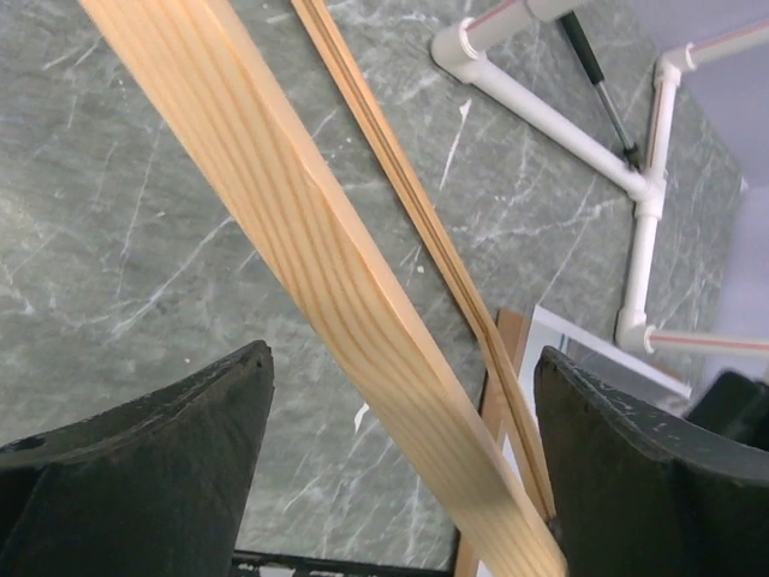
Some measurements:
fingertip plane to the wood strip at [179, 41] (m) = 0.031
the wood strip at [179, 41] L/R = left
